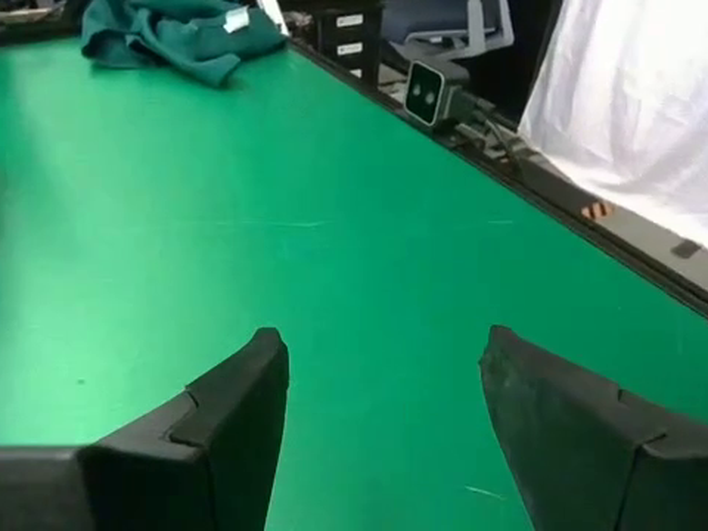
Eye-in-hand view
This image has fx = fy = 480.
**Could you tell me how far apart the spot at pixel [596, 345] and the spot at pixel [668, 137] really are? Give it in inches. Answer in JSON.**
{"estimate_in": 91.1}

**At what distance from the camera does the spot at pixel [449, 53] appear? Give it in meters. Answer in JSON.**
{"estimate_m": 2.417}

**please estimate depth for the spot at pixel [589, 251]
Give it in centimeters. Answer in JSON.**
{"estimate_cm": 29.7}

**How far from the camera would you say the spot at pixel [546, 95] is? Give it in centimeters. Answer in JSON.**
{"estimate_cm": 265.4}

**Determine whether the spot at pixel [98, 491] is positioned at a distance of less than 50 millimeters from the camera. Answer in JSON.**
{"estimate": true}

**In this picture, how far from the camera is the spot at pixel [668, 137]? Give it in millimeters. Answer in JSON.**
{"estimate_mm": 2100}

